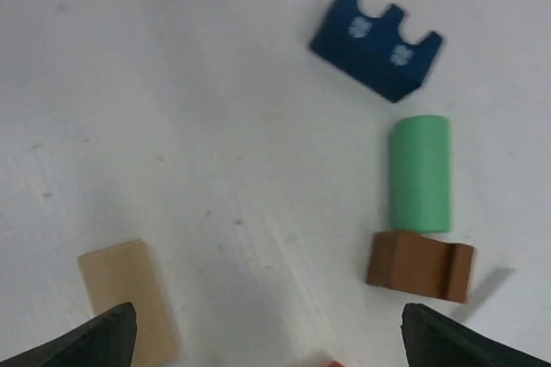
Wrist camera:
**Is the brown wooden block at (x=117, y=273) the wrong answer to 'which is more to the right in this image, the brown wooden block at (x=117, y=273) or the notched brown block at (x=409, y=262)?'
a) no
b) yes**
b

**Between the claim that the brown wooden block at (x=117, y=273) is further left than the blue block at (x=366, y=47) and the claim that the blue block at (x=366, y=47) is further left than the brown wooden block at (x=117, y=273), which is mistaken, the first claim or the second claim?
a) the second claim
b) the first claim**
a

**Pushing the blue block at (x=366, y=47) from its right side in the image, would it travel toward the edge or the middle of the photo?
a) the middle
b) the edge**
a

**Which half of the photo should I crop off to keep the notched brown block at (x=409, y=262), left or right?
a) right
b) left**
b

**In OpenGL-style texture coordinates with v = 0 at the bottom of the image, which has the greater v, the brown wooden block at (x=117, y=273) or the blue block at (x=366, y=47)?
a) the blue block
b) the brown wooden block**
a

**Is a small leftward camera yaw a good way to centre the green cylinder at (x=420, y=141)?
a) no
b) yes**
a

